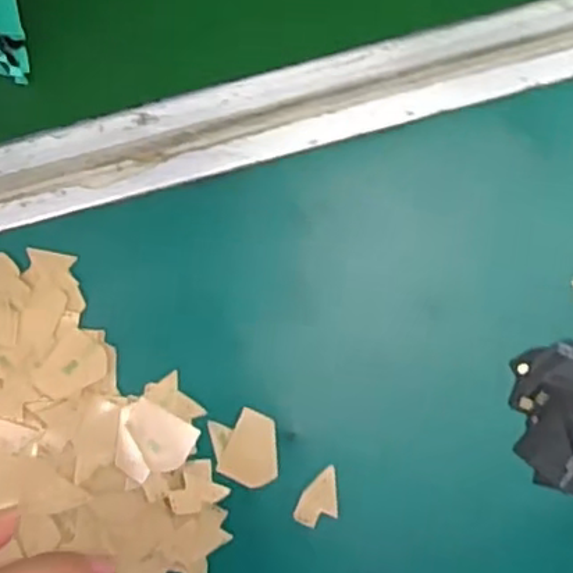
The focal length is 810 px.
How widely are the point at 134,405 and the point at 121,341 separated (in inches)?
1.08

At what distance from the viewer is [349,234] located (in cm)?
35.9

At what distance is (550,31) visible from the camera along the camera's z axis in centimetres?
37.3

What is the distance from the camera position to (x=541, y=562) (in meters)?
0.36

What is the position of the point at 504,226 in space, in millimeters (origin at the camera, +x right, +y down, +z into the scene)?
(94, -27, 365)

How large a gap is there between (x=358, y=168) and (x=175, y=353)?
114 millimetres

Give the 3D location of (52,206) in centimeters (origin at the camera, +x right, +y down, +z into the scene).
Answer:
(-10.3, -3.5, 34.8)

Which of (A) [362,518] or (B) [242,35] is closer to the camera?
(A) [362,518]

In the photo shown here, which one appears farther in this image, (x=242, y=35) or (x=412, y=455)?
(x=242, y=35)

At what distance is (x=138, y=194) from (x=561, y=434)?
0.684ft

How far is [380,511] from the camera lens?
355 mm

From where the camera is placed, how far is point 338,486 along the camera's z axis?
353 mm

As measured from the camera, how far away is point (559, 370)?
0.36 m

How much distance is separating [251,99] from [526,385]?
0.565 feet

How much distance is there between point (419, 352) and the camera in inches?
14.18

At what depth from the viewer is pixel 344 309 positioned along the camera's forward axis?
358mm

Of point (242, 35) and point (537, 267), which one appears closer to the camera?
point (537, 267)

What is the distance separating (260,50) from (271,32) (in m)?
0.01

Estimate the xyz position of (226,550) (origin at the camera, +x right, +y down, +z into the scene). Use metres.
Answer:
(-0.026, 0.110, 0.346)

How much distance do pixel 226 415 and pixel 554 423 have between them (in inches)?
5.51

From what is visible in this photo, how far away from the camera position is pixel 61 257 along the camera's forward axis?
1.125 feet
